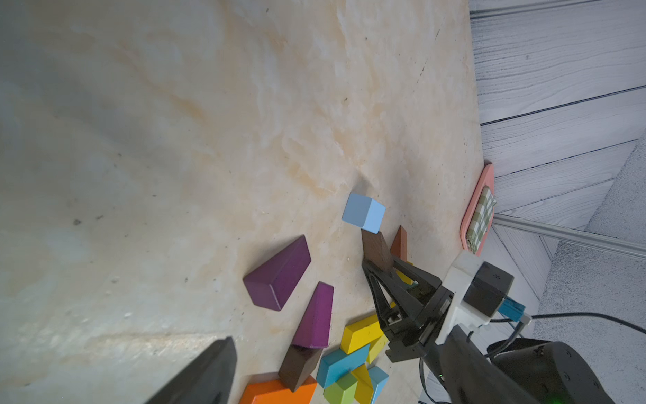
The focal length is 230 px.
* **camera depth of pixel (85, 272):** 12 cm.
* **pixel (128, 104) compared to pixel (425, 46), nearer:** Pixel (128, 104).
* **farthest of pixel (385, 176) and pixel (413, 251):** Pixel (413, 251).
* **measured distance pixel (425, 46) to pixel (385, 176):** 16 cm.
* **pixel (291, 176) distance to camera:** 19 cm.
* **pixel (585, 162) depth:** 52 cm.
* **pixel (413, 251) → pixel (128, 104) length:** 40 cm.
